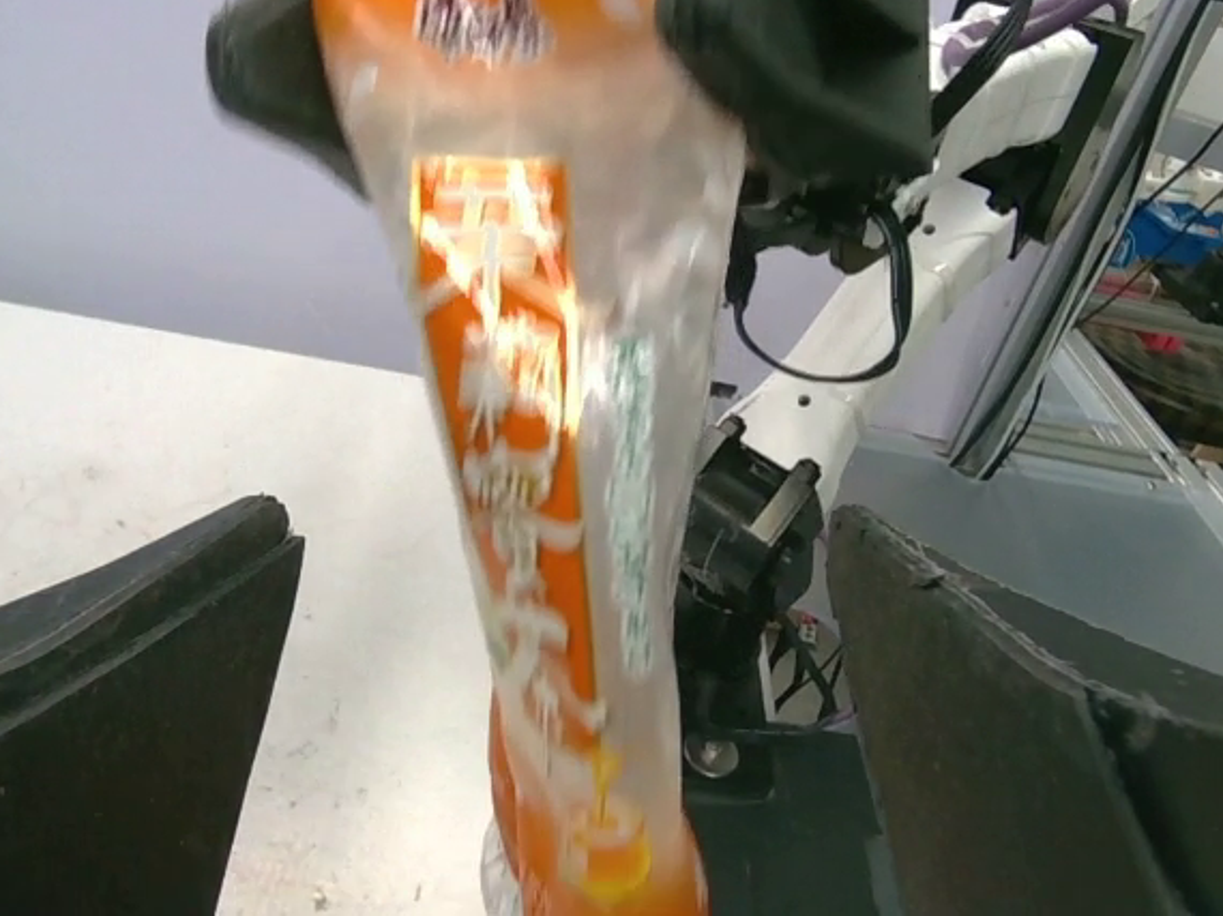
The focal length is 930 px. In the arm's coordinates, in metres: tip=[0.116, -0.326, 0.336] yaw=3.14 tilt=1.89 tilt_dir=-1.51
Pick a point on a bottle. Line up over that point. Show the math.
Bottle: pixel (563, 382)
Where the gripper would land: (555, 517)
Offset right in the picture ≈ -0.004 m
Offset up in the picture ≈ -0.015 m (as if seen from straight overhead; perspective puts the point's pixel above the landing spot)
Picture right, in the arm's axes = (cos(yaw), sin(yaw)) = (cos(3.14), sin(3.14)) = (-1.000, 0.002)
Picture up, in the arm's axes = (-sin(yaw), cos(yaw)) = (-0.002, -1.000)
Move = offset right * picture right + offset up * picture up = -0.004 * (-1.000, 0.002) + (-0.015) * (-0.002, -1.000) = (0.004, 0.015) m
Goal = tip + move = (0.116, -0.326) + (0.004, 0.015) = (0.120, -0.311) m
Distance to move = sqrt(0.004^2 + 0.015^2) = 0.016 m
Lined up already (within 0.02 m)? 0.016 < 0.02, so yes
